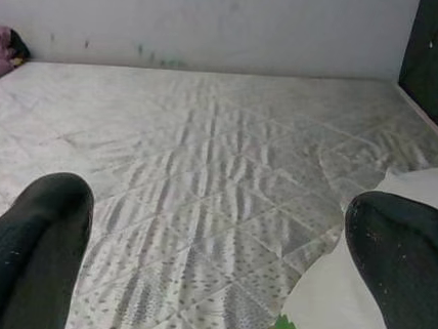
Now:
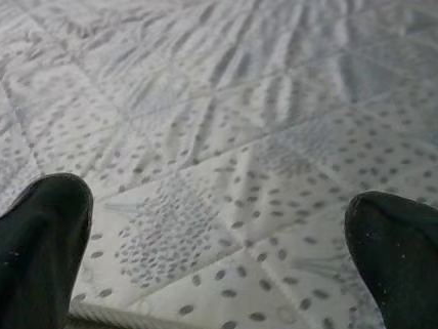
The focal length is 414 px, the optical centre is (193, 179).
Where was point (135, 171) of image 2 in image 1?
out of view
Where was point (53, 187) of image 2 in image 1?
on the gripper
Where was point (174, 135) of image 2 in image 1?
out of view
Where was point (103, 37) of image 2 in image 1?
hidden
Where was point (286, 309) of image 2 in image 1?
out of view
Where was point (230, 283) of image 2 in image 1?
out of view
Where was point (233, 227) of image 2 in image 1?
out of view
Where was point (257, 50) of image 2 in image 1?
[156, 277]
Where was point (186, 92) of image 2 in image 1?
out of view
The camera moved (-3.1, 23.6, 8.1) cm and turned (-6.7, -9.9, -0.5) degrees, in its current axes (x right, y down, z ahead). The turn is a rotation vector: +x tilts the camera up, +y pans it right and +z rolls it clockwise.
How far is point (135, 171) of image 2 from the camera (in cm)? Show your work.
In image 1: out of view, so can't triangulate
Depth by eye ≈ 35.8 cm
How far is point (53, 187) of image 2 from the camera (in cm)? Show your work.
In image 1: it moves with the camera, so can't triangulate
Depth by eye ≈ 9.1 cm
